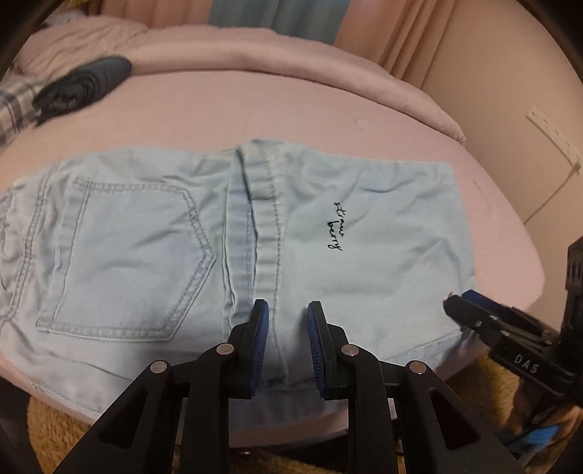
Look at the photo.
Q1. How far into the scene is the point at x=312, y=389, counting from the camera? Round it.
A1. 0.11 m

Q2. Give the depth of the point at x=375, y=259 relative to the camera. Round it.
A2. 0.17 m

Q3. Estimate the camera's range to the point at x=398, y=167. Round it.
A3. 0.23 m

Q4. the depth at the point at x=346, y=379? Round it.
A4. 0.07 m

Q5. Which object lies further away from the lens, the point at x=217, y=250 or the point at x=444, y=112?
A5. the point at x=444, y=112

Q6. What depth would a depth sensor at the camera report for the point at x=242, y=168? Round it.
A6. 0.17 m

